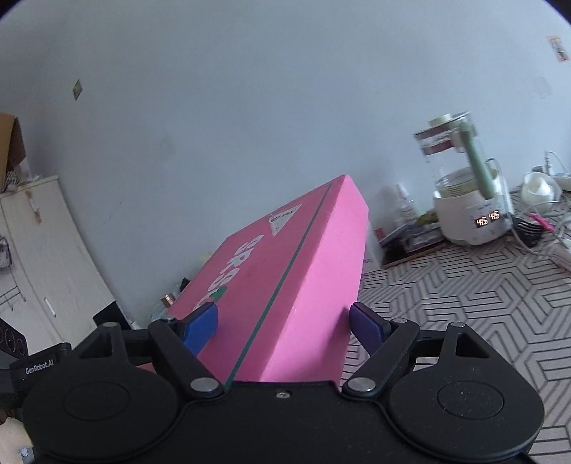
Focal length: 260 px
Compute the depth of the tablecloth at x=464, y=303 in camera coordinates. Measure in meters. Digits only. 0.309
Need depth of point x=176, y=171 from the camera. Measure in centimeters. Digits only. 79.0
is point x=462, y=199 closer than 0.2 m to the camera no
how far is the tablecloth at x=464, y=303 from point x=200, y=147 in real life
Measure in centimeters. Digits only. 76.3
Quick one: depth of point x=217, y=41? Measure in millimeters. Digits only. 588
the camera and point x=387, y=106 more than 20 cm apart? yes
